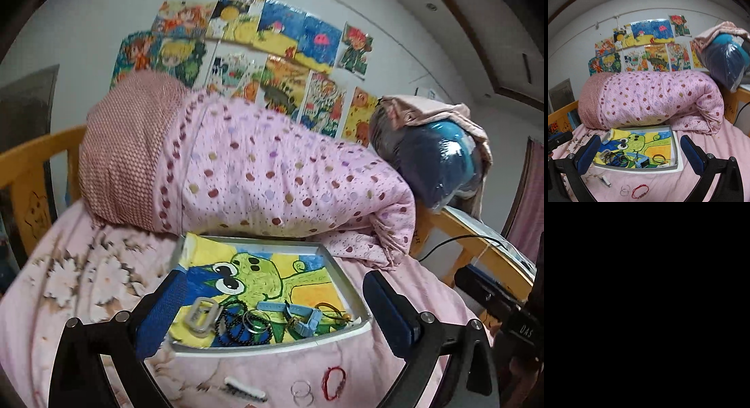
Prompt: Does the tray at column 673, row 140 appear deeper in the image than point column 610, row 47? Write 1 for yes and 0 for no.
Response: 0

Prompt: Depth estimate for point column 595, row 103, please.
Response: Approximately 518 mm.

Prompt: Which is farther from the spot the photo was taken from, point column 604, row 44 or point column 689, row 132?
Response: Point column 604, row 44.

